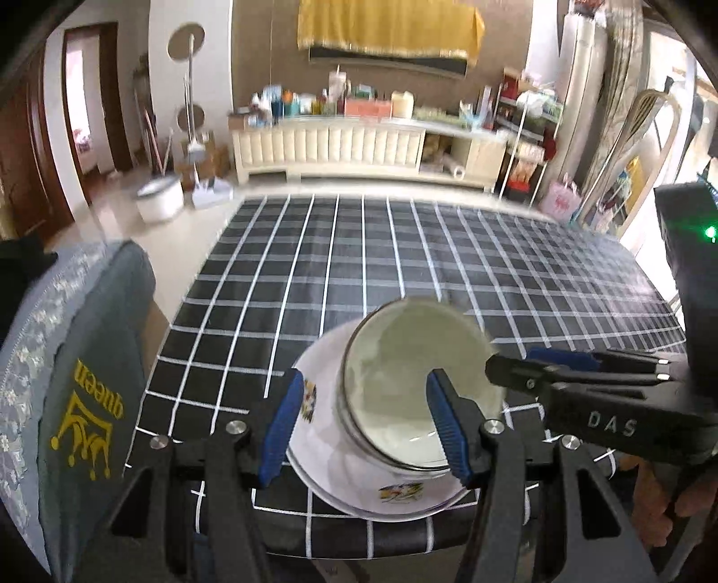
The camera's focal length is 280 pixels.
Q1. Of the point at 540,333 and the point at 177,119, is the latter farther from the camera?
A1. yep

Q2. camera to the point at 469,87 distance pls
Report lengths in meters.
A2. 1.36

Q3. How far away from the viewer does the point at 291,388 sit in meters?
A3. 0.10

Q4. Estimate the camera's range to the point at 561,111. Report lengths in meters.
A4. 1.11

